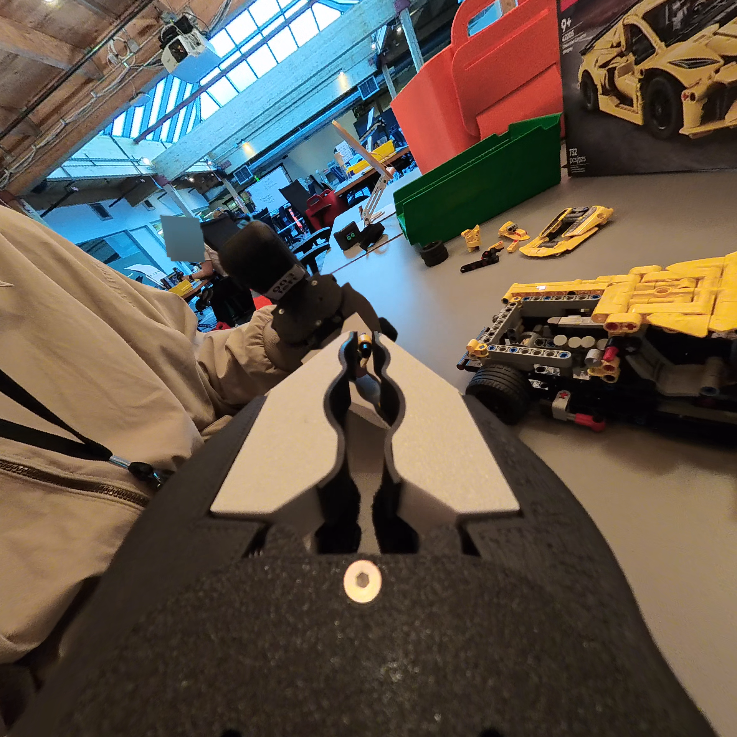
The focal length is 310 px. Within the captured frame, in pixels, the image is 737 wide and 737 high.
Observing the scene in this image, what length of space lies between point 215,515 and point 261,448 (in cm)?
1.8

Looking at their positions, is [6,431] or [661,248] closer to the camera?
[6,431]

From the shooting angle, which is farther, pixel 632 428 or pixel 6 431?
pixel 6 431

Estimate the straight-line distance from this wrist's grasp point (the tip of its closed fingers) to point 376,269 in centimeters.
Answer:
57.6

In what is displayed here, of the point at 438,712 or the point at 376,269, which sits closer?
the point at 438,712

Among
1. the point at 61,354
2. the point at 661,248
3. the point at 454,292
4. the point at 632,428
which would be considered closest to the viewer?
the point at 632,428

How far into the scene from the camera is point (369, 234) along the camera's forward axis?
860 millimetres

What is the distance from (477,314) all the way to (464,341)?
2.02 inches

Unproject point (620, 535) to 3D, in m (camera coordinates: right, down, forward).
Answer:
(0.127, 0.084, 0.155)

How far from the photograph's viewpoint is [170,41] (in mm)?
3382

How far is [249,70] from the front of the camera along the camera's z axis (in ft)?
16.341

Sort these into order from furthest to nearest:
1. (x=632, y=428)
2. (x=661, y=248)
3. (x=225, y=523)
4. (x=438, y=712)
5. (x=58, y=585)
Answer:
1. (x=661, y=248)
2. (x=58, y=585)
3. (x=632, y=428)
4. (x=225, y=523)
5. (x=438, y=712)

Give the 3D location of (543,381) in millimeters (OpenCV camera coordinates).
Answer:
(124, 9, 219)

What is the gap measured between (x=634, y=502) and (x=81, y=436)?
0.390m

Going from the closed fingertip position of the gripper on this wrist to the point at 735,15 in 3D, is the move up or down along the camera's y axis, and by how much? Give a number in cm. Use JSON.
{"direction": "up", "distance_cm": 30.7}

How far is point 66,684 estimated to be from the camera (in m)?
0.043

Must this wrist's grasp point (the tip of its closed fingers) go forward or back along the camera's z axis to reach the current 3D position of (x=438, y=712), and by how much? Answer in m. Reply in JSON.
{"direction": "back", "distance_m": 0.115}

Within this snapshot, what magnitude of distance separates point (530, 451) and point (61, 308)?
39.8 cm

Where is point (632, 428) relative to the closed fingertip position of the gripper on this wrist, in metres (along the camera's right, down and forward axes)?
(0.163, 0.052, 0.038)

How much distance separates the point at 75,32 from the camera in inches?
136.05

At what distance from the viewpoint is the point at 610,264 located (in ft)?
1.039

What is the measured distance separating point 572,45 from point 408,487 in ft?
2.162

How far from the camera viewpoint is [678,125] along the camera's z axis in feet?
1.183

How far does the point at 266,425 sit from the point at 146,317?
0.390 m

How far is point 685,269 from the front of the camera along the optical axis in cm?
17.2

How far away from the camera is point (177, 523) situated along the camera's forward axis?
62 mm

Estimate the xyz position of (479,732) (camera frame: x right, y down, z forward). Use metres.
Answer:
(0.013, 0.044, 0.037)
